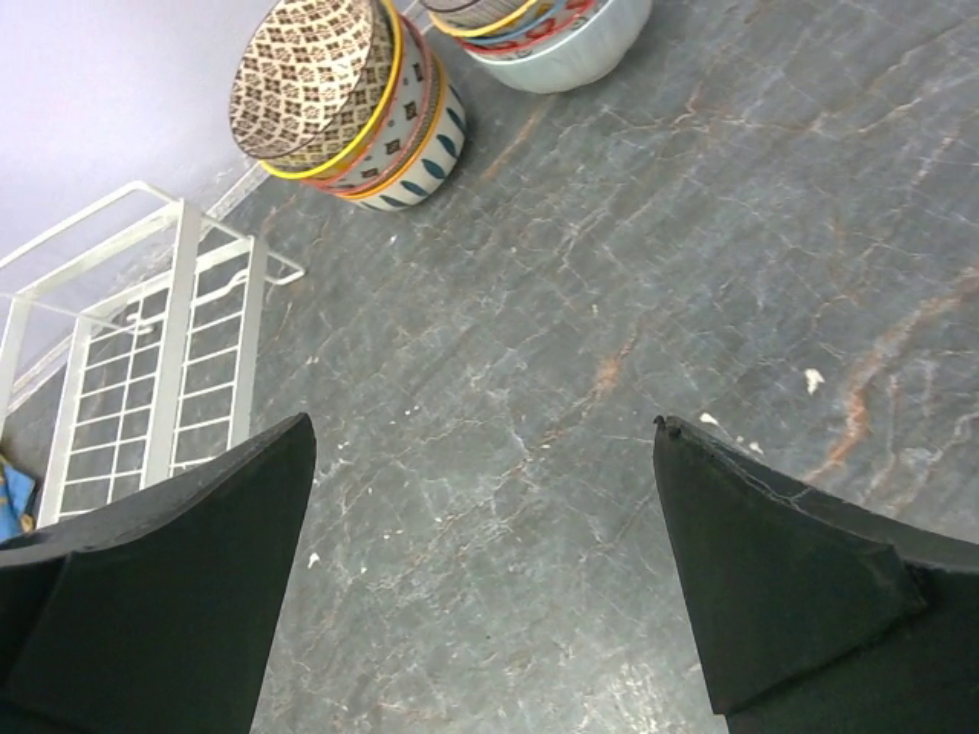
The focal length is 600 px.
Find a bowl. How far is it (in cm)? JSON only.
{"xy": [572, 61], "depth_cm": 31.7}
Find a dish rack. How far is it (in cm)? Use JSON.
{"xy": [164, 350], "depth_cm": 35.1}
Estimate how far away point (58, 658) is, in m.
0.062
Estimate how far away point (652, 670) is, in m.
0.264
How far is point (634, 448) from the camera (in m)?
0.295
